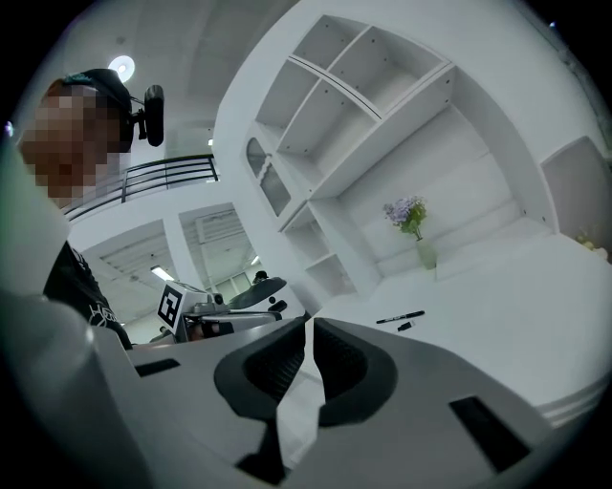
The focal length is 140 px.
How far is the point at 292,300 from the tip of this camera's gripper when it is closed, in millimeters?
1135

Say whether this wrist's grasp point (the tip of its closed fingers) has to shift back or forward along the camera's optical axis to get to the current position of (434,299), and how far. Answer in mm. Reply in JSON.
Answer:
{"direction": "forward", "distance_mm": 216}

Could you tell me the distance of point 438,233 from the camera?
499 millimetres

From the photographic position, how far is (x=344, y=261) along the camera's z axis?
614mm

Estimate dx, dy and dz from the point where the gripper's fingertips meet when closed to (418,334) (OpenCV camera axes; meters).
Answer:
(0.264, 0.153, 0.148)

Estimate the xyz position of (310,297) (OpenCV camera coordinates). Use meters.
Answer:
(0.026, 0.504, 1.368)

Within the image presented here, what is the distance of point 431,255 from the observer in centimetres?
46.9

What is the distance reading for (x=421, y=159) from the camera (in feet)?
1.511

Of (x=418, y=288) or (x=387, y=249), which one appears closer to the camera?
(x=418, y=288)

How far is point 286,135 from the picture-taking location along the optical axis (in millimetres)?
595

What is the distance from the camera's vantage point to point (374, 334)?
0.074 m

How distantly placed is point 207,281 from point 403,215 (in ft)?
17.516

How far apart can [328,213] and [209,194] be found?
2.038 m

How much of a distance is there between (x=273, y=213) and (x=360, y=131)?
650mm

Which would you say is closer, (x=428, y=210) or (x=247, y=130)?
(x=428, y=210)

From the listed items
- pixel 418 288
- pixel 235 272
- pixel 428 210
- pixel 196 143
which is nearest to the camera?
pixel 418 288

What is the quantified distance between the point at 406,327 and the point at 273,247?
1.437 metres

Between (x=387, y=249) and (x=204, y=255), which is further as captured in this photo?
(x=204, y=255)

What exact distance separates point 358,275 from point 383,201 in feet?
1.237

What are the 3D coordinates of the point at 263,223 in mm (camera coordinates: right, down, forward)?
(-493, -260, 1561)

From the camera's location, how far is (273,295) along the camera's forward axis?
1.071 m

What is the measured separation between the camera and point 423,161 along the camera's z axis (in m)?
0.458

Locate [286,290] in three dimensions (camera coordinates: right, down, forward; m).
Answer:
(-0.179, 0.377, 1.180)

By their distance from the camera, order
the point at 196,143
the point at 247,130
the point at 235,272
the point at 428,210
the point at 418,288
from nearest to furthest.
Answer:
the point at 418,288, the point at 428,210, the point at 247,130, the point at 196,143, the point at 235,272

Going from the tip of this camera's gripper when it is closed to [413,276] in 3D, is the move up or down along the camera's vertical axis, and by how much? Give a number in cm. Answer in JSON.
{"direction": "down", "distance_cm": 7.7}

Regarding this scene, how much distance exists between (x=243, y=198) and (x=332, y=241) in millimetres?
1581

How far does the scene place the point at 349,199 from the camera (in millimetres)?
761
